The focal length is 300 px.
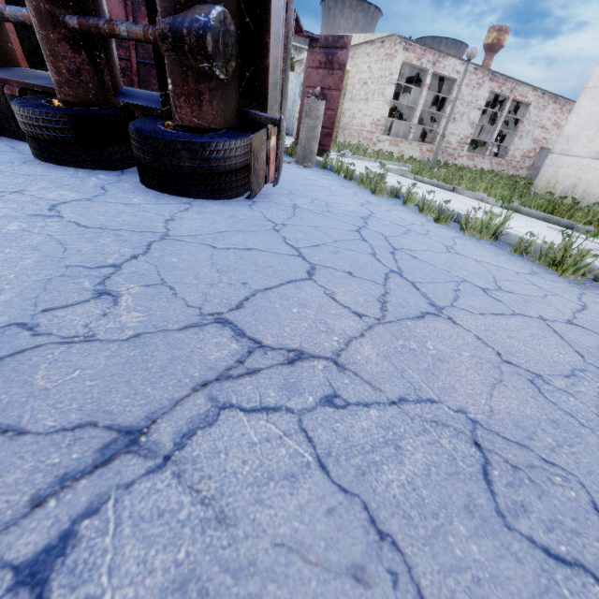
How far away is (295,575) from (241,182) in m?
3.39

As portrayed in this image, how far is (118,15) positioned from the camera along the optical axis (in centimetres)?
752

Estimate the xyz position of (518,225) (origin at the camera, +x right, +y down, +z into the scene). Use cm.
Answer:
(376, -128, 515)

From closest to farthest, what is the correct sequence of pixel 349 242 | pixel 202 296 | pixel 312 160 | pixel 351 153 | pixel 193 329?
pixel 193 329, pixel 202 296, pixel 349 242, pixel 312 160, pixel 351 153

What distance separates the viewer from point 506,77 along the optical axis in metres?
16.6

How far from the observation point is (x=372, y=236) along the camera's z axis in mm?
3066

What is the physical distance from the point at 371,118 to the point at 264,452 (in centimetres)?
1784

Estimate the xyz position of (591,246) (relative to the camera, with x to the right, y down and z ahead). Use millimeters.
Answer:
(4238, -766, 4340)

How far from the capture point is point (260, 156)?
3.55 metres

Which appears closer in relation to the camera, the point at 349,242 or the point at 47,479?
the point at 47,479

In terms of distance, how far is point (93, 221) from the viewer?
2195 mm

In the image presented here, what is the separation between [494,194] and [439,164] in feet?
32.7

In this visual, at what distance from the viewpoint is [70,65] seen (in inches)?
128

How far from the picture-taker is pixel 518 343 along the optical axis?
1692 mm

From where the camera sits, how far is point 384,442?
99cm

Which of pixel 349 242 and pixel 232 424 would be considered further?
pixel 349 242

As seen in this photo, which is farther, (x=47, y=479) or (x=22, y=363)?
(x=22, y=363)

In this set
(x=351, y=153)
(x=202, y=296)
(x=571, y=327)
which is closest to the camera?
(x=202, y=296)

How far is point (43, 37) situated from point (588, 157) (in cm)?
985

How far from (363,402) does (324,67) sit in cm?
1026

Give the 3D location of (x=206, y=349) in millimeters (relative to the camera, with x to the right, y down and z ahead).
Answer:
(-382, 205, 1228)

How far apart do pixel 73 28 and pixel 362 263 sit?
378cm

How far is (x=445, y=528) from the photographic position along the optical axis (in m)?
0.79
